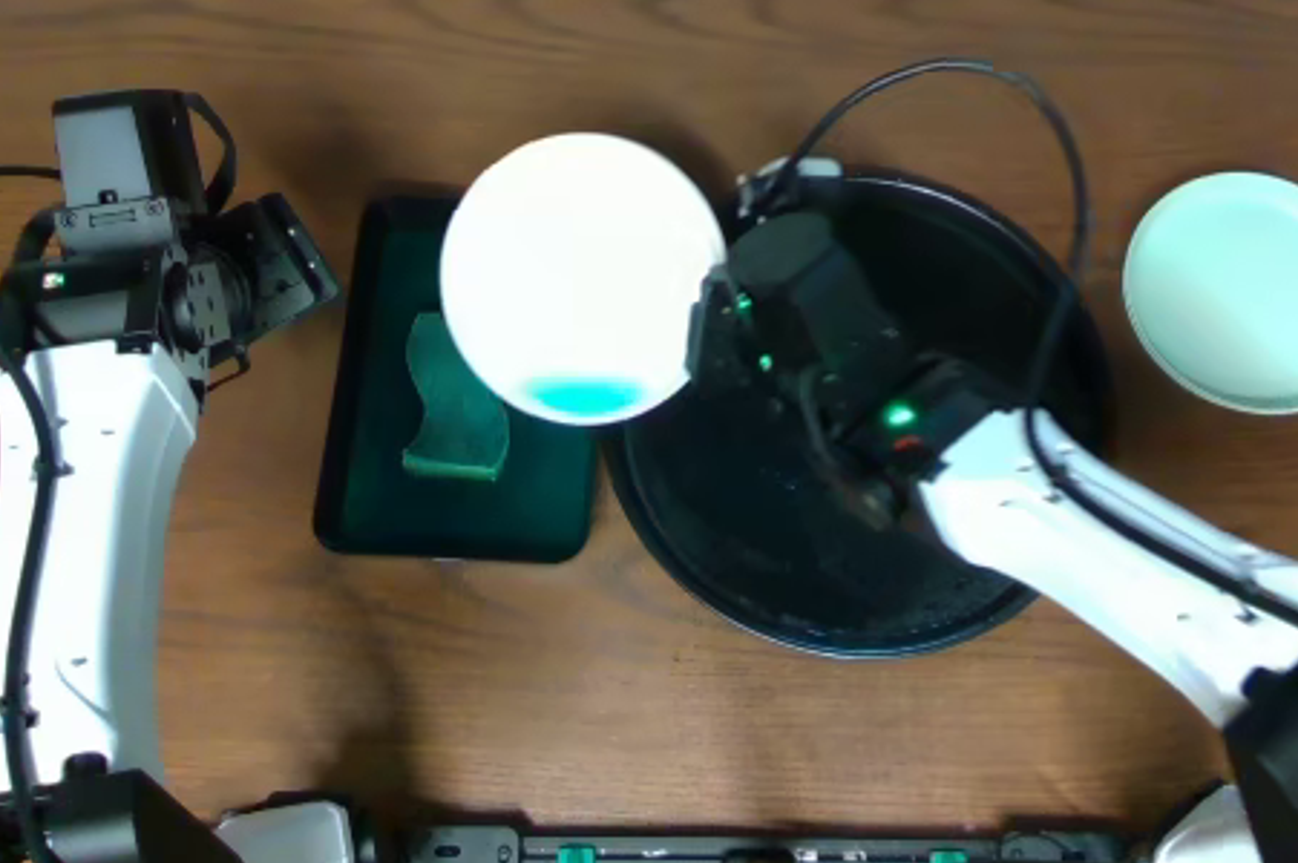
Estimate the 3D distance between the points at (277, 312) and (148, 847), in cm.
36.3
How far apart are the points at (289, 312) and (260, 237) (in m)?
0.04
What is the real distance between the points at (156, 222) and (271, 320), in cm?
13.8
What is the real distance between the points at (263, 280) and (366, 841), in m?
0.30
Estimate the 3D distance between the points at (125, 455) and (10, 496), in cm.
4.1
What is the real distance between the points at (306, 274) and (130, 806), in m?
0.39
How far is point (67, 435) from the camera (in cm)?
48.6
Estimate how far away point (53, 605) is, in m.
0.44
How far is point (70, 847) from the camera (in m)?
0.39
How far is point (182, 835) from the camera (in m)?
0.43
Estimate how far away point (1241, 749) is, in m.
0.43
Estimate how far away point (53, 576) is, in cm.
44.9
